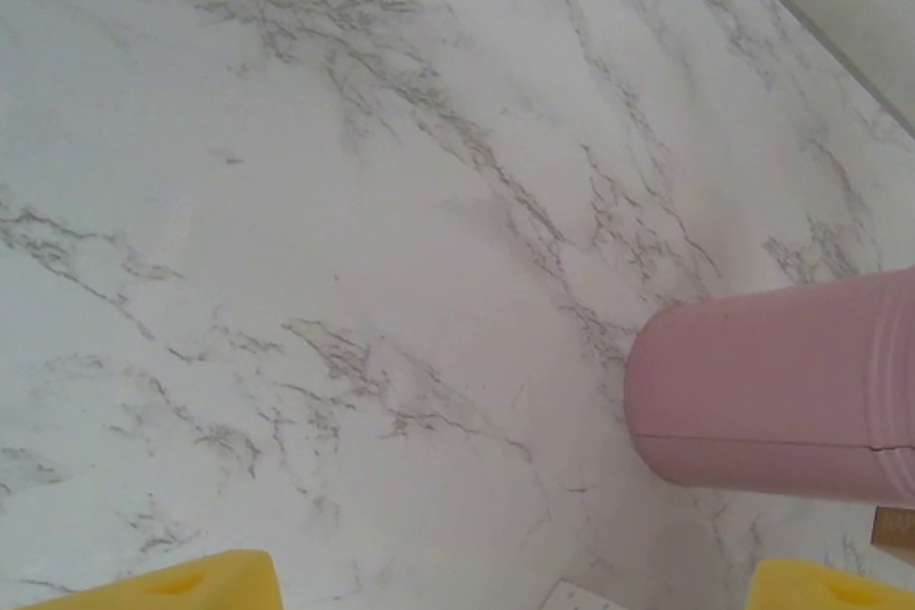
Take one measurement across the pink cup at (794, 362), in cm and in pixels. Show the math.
True span: about 9.4 cm
Edges: (793, 287), (798, 493)
Span in pixels = sqrt((798 - 793)^2 + (493 - 287)^2) = 206 px
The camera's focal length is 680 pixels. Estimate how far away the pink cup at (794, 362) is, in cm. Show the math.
Depth = focal length * true span / span in pixels = 680 * 9.4 / 206 = 31.0 cm
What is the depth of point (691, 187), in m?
0.403
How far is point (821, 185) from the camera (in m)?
0.476
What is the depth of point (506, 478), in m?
0.326
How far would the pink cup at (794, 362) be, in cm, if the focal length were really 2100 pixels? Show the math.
Depth = focal length * true span / span in pixels = 2100 * 9.4 / 206 = 95.8 cm
